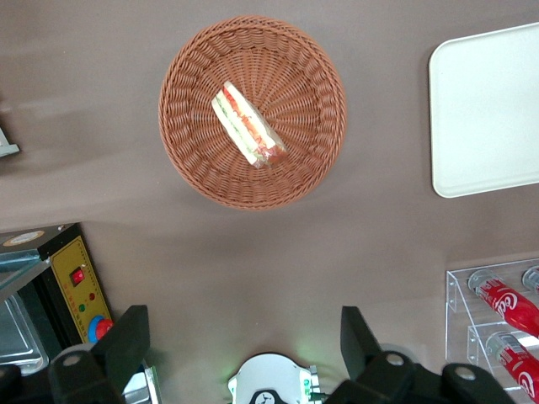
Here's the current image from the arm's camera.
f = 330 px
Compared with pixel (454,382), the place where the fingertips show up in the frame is higher.
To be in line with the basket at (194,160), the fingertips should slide 4.6 in to the left.
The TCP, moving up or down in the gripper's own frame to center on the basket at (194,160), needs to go 2.5 in up.
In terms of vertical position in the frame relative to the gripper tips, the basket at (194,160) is further up.
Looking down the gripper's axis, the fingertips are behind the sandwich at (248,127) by 12.7 in.
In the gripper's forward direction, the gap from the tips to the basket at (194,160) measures 16.1 in.
